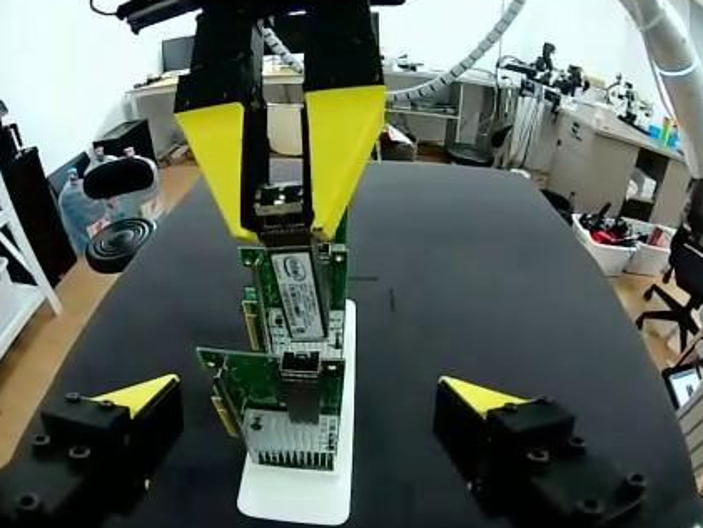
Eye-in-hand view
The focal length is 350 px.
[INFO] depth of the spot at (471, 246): 47.7 centimetres
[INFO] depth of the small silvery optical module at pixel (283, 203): 9.0 centimetres
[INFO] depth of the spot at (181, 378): 28.6 centimetres
